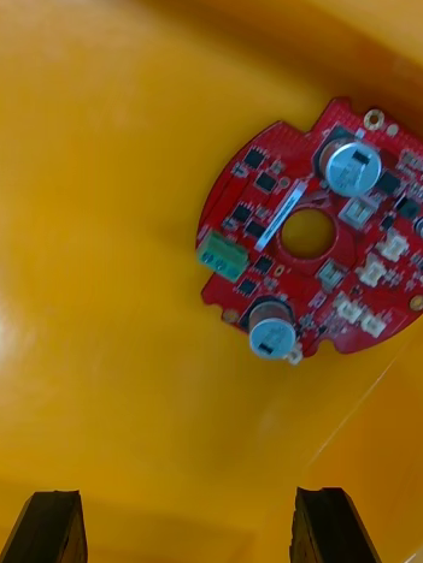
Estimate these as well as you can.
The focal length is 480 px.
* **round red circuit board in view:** 1.
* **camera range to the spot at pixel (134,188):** 16 cm.
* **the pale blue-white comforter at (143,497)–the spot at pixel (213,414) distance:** No pale blue-white comforter visible.
